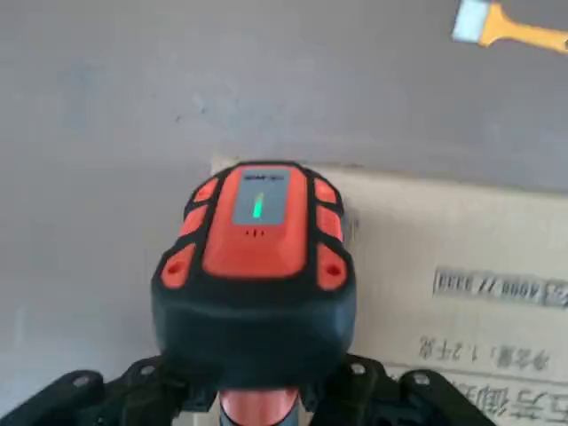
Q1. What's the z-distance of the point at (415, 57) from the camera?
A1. Somewhere near 391 mm.

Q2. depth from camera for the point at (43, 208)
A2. It's roughly 427 mm from the lens.

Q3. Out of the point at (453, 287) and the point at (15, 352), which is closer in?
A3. The point at (453, 287), by the look of it.

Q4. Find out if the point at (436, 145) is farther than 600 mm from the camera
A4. Nope

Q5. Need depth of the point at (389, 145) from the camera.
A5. Estimated at 406 mm.

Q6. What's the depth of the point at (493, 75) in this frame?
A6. That's 392 mm.

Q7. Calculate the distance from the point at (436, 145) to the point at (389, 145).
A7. Around 56 mm.

